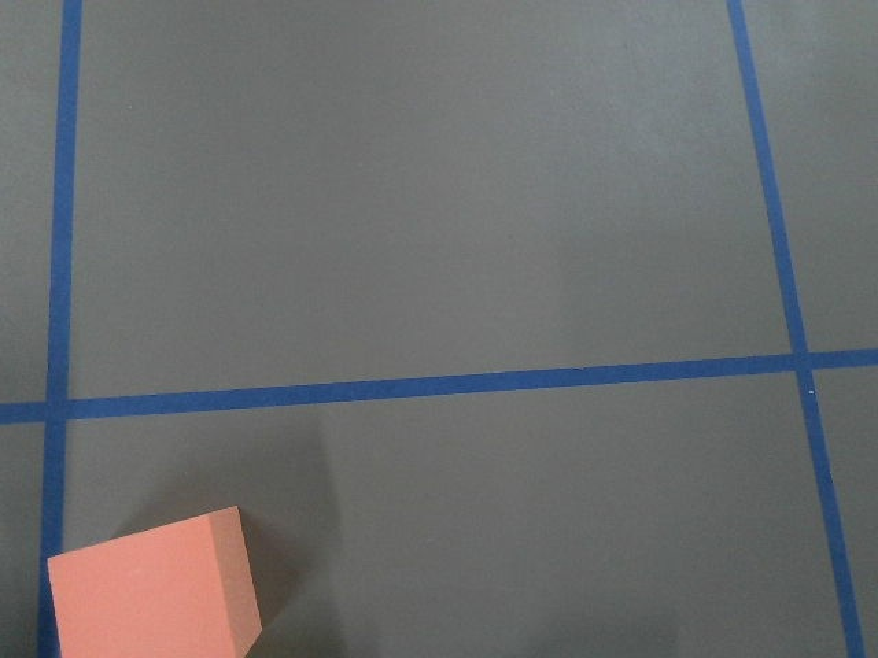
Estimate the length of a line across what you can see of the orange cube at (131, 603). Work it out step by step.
Physical size ≈ 8.2 cm
Opposite edges: (56, 618), (252, 579)
Size in pixels = √((252 - 56)² + (618 - 579)²) = 200 px
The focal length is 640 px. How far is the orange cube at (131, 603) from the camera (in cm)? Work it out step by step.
Depth = focal length × physical size / size in pixels = 640 × 8.2 / 200 = 26.2 cm
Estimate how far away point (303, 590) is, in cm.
31.3
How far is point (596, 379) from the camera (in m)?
0.35
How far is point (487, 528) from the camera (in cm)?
33.0
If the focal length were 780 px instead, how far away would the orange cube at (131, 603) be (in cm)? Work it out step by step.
Depth = focal length × physical size / size in pixels = 780 × 8.2 / 200 = 32.0 cm
